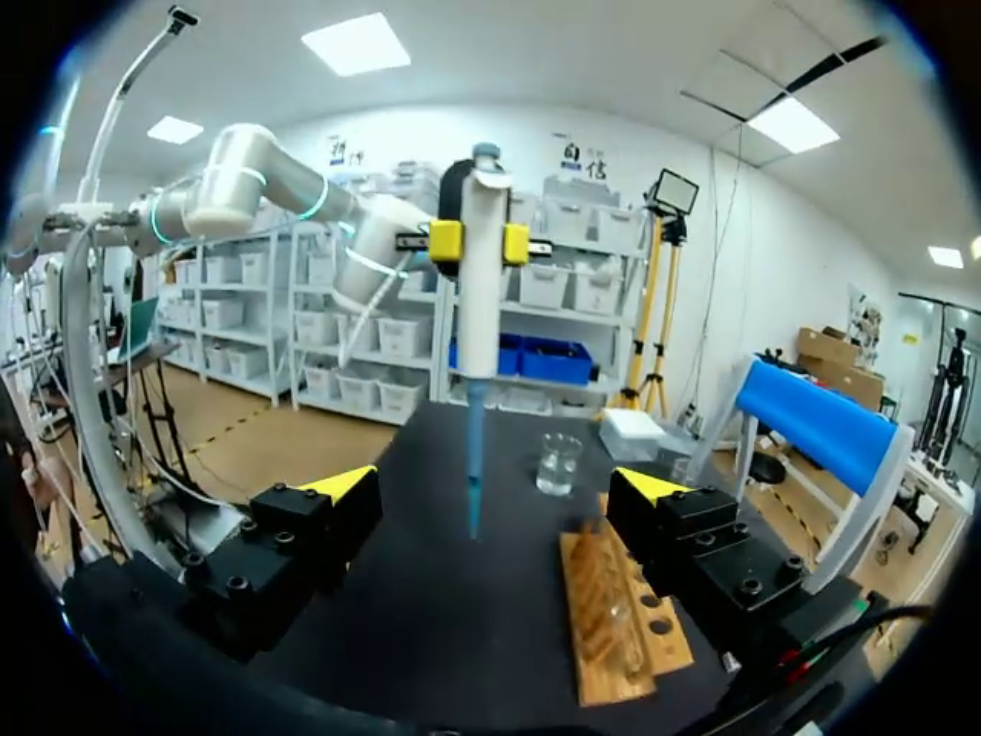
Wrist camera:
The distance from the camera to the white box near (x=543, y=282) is 1.7 metres.
